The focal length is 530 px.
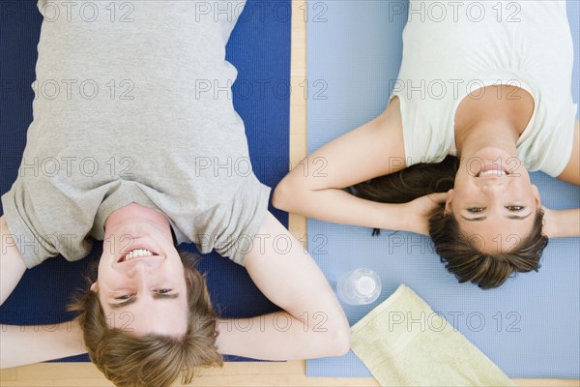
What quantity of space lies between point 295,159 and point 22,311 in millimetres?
829

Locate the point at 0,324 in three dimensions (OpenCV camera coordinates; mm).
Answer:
(-724, 328, 1313)

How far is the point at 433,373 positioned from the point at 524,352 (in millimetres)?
259

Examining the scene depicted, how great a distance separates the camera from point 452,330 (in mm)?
1404

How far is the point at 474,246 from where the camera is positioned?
119cm

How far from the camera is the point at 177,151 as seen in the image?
1112 millimetres

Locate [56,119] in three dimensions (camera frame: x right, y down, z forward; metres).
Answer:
(-0.50, -0.16, 1.12)

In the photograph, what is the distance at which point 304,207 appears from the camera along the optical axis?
4.43 feet

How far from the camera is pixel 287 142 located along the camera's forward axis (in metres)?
1.44

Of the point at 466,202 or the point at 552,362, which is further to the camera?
the point at 552,362

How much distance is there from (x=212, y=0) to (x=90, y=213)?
1.82 feet

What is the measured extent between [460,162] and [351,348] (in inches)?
22.2

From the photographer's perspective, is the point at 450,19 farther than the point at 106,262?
Yes

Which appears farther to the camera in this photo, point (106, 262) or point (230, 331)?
point (230, 331)

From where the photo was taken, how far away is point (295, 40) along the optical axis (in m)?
1.47

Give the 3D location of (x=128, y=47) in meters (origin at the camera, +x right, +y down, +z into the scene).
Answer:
(-0.35, -0.31, 1.13)

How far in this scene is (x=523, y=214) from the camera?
1.13 meters

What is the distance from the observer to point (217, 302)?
1.41 metres

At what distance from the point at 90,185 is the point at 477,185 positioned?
84 cm

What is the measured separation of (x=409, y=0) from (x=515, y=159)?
54cm

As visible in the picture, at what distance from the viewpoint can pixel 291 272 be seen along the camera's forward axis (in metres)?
1.23
